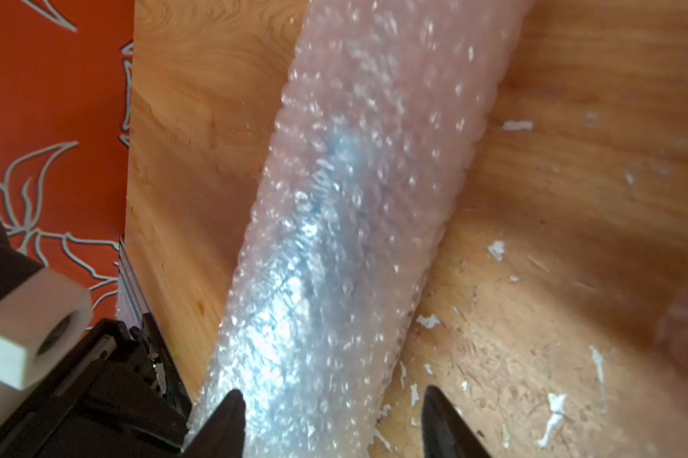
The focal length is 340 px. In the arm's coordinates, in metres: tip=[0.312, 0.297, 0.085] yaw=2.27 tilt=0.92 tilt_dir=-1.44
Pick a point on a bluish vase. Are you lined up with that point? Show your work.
Bluish vase: at (322, 211)
Where the gripper would land if lowered straight down: (462, 341)
Offset right in the image ≈ -0.030 m
Offset up in the image ≈ 0.050 m
Image right, in the arm's axes = (cos(yaw), sin(yaw)) = (cos(2.27), sin(2.27)) = (-0.644, 0.765)
Image up, in the arm's axes = (-sin(yaw), cos(yaw)) = (-0.765, -0.644)
Move = offset right * image right + offset up * image up = -0.030 * (-0.644, 0.765) + 0.050 * (-0.765, -0.644) = (-0.019, -0.055) m
Goal = tip + move = (0.312, 0.297) + (-0.019, -0.055) = (0.293, 0.242) m
Length of the move = sqrt((-0.019)^2 + (-0.055)^2) = 0.058 m
Lined up (within 0.02 m)? 0.058 >= 0.02, so no
